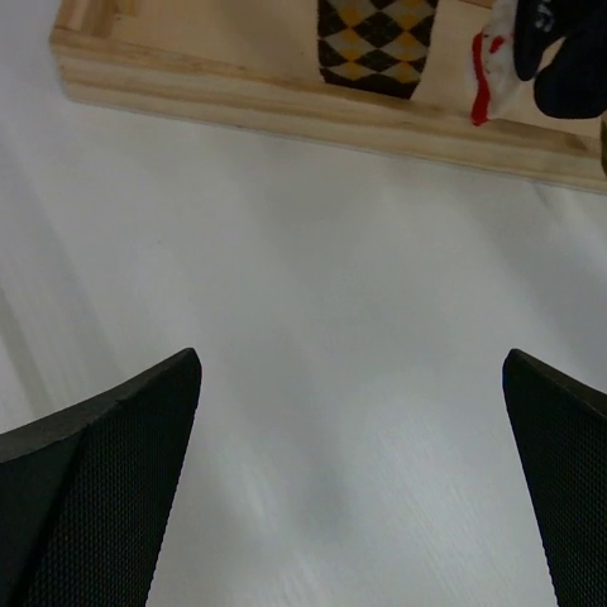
Which direction, left or right, aligns the end effector with the argyle sock at (373, 41)?
Right, that's it.
Report the distance the argyle sock at (373, 41) lies ahead of the fingertips along the gripper's heading.
About 253 mm.
